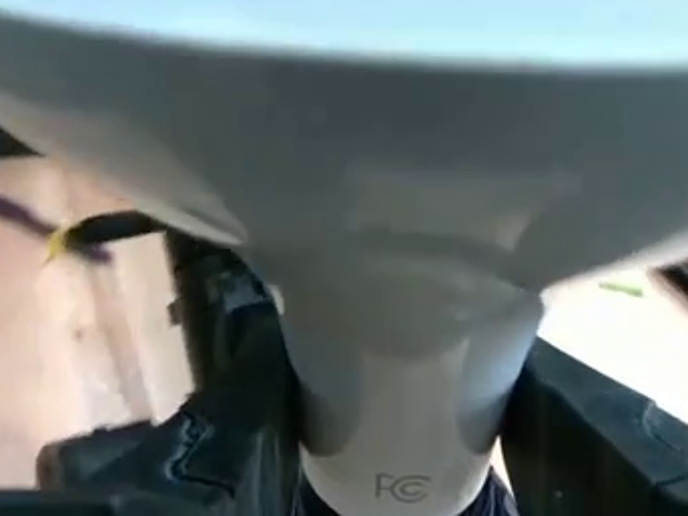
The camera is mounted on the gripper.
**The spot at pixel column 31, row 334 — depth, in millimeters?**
about 379 mm

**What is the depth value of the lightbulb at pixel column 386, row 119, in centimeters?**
about 4.8 cm

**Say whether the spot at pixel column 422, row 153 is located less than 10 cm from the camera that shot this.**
yes

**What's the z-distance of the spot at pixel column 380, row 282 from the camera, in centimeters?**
about 6.5 cm

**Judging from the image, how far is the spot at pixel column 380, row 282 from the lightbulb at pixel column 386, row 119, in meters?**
about 0.021 m

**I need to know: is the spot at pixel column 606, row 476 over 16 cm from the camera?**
no

